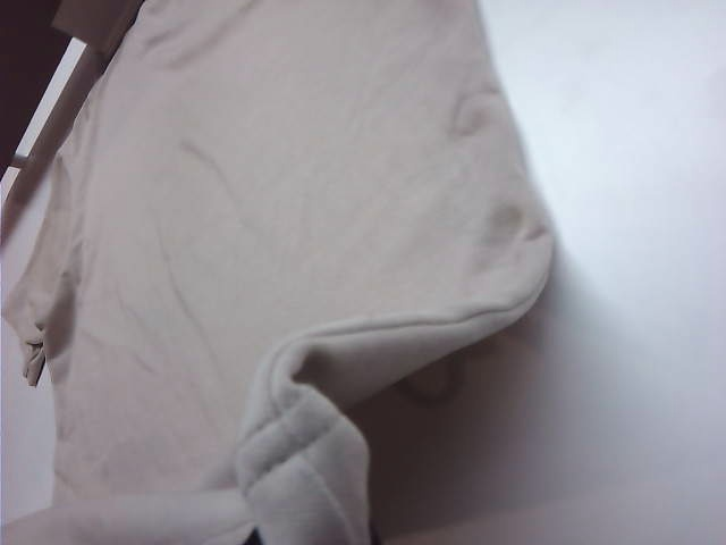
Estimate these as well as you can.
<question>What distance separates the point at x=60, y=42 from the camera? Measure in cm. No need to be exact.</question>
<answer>62 cm</answer>
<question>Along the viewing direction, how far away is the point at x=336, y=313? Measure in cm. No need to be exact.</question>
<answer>26 cm</answer>
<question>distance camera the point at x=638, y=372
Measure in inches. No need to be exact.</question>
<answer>6 in</answer>
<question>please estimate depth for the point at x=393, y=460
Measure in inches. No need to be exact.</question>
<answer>9 in</answer>
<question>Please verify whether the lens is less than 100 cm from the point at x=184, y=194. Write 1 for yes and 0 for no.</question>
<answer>1</answer>
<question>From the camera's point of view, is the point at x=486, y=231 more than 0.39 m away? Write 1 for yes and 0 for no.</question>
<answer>0</answer>
